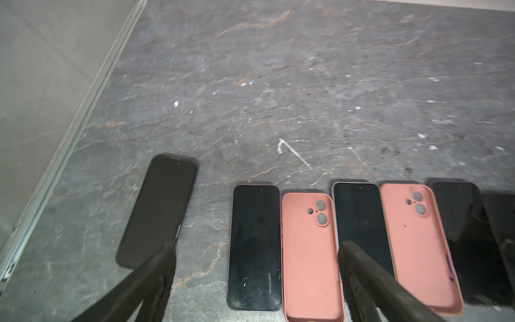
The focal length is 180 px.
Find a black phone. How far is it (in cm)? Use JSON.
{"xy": [356, 197], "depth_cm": 26.7}
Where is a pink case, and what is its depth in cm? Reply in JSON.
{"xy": [421, 254], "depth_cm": 24.6}
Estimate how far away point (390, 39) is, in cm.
38.9
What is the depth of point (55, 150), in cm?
34.2
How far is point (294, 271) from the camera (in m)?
0.239
